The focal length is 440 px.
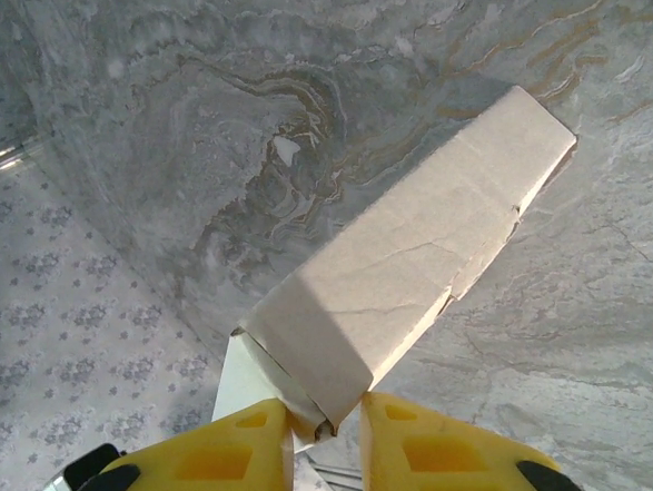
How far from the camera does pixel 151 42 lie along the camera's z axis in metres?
0.28

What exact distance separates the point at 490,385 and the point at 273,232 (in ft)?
0.59

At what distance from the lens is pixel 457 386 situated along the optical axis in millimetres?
288

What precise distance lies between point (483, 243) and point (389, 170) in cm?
10.5

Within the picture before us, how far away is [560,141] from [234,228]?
27.4 centimetres

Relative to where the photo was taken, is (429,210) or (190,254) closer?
(429,210)

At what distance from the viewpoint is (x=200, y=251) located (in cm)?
45.4

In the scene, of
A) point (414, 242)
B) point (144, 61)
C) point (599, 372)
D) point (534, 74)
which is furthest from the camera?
point (144, 61)

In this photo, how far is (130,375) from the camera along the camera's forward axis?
686 mm

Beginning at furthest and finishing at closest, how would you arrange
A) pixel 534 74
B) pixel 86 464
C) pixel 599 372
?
pixel 86 464 → pixel 599 372 → pixel 534 74

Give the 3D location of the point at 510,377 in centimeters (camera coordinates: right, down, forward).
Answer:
(10.5, 7.6, 24.8)

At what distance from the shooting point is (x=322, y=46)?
0.639 feet

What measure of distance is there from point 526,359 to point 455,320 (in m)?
0.04

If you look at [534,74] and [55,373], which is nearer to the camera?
[534,74]

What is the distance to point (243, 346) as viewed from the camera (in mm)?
93

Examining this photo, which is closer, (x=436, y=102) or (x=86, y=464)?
(x=436, y=102)

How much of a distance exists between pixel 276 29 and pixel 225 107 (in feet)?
0.25

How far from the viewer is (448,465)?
73 millimetres

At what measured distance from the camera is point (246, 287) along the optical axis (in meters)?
0.43

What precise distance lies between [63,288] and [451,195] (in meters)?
0.74

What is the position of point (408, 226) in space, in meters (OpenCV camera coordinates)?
(0.021, -0.005, 0.113)

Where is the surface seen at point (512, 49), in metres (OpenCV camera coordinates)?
(0.062, -0.065, 0.145)

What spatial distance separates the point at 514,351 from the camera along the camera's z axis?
9.14 inches
